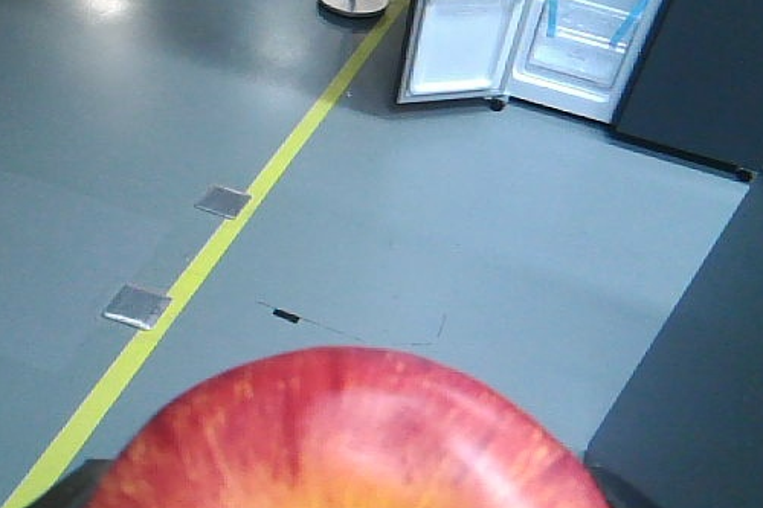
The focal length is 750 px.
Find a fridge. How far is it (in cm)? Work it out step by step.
Position in the image: (554, 48)
Endpoints: (408, 34), (639, 55)
Span in pixels = √((639 - 408)² + (55 - 34)²) = 232 px
Actual span ≈ 73.4 cm
Depth = focal length · actual span / span in pixels = 750 · 73.4 / 232 = 237.3 cm
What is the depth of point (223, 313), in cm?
174.9
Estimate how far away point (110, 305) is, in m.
1.728
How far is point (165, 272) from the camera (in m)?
1.823
